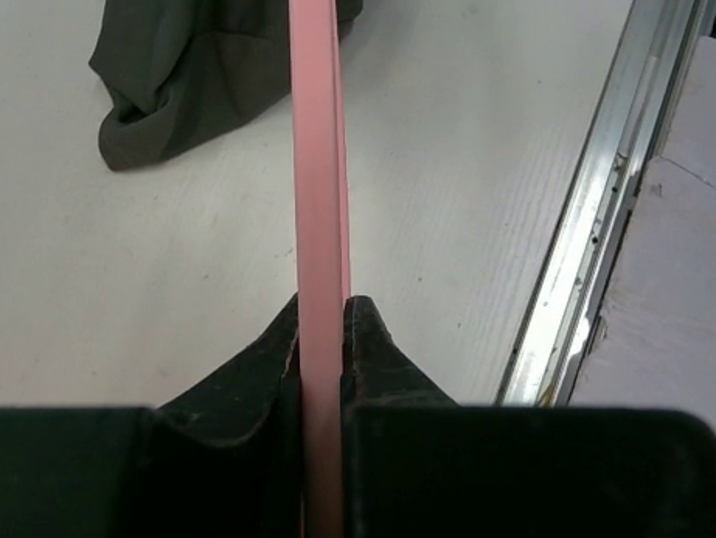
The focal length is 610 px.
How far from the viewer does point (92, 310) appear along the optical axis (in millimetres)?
401

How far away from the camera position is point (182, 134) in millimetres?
389

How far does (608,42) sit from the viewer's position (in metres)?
0.403

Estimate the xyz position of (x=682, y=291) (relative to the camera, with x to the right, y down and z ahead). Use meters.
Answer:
(0.204, 0.014, 0.383)

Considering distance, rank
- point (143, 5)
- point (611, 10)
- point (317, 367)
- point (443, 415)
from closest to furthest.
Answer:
point (443, 415) → point (317, 367) → point (143, 5) → point (611, 10)

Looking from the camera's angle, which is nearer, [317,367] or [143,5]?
[317,367]

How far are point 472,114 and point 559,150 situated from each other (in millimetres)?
62

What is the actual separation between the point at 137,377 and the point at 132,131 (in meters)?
0.156

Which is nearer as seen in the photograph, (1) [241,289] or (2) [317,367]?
(2) [317,367]

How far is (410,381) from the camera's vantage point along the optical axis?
0.303 feet

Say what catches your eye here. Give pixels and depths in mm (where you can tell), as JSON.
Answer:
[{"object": "hanger bar", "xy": [319, 94]}, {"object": "shirt", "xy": [204, 2], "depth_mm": 345}]

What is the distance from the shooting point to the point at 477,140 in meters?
0.401

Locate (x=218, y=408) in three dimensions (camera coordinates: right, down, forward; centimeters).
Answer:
(-1.8, 1.8, 8.1)

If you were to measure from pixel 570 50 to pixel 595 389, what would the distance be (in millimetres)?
223

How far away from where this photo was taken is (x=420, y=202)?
15.68 inches

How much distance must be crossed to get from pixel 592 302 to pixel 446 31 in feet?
0.669

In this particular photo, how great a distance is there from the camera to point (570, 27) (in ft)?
1.328

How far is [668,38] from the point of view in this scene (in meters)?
0.405
